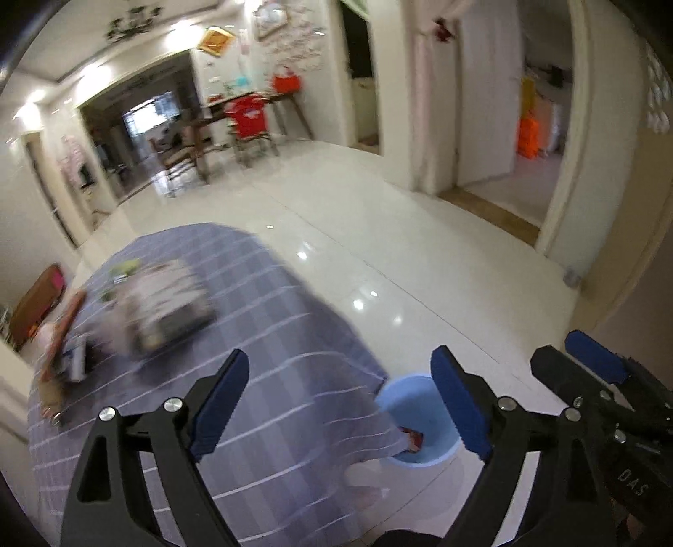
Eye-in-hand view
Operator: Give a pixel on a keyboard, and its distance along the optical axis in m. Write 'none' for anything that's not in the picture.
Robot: none
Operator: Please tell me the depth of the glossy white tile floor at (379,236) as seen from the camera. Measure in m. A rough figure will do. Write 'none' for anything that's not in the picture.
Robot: 1.4 metres
